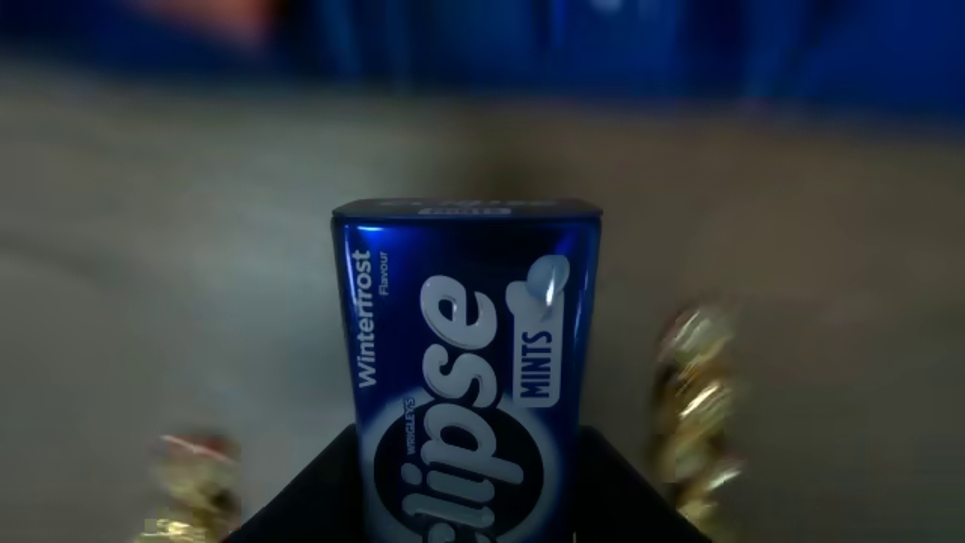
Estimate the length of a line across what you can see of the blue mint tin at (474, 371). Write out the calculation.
Actual size ~ 3.2 cm
Edges: (352, 371), (582, 371)
Size in pixels = 582 - 352 = 230 px
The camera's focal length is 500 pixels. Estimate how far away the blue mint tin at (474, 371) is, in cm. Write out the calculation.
Depth = focal length * actual size / size in pixels = 500 * 3.2 / 230 = 7.0 cm
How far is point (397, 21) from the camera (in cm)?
15.1
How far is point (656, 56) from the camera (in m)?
0.160
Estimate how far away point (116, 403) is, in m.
0.162
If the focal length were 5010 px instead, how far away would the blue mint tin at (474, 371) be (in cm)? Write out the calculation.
Depth = focal length * actual size / size in pixels = 5010 * 3.2 / 230 = 69.7 cm
